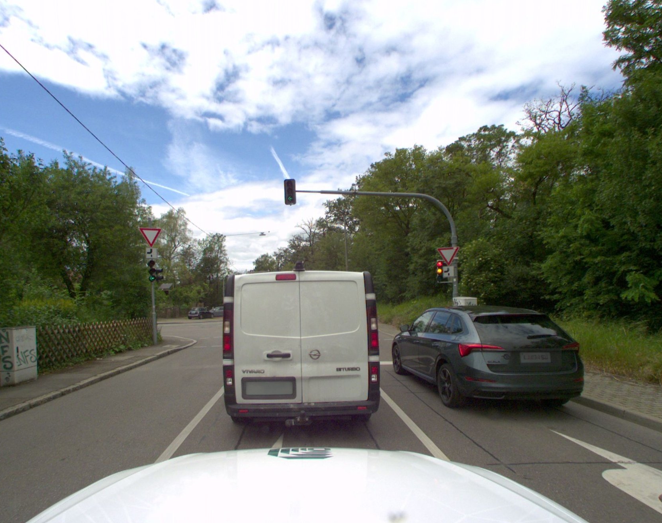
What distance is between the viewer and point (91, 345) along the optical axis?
1008 cm

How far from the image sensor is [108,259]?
1455 cm

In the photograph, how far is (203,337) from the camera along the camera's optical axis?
1883 cm

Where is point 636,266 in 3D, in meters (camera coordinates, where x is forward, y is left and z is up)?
(11.92, -8.58, -0.23)

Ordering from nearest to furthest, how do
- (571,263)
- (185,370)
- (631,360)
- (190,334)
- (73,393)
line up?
(73,393), (631,360), (185,370), (571,263), (190,334)

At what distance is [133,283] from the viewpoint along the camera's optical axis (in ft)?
47.4

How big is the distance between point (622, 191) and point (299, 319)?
1217 cm

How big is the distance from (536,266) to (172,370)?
1483 cm

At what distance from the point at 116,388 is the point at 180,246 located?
59.9 metres

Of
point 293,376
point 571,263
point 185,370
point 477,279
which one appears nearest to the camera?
point 293,376

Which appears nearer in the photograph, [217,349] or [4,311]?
[4,311]

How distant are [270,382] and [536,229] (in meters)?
18.2

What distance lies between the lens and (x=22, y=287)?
9.08 m

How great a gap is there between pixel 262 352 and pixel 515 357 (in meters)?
3.29

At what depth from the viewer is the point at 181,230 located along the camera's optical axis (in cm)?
6494

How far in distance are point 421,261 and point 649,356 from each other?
684 inches

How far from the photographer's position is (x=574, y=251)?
15086 millimetres

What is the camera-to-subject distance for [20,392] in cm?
616

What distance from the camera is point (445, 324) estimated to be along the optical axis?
6.22m

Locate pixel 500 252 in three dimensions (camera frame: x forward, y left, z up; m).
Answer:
(19.62, -8.02, 0.33)

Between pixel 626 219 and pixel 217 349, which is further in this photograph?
pixel 217 349

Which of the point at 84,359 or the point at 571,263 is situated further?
the point at 571,263

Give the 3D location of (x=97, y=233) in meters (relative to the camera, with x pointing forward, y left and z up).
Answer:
(13.45, 8.61, 1.02)
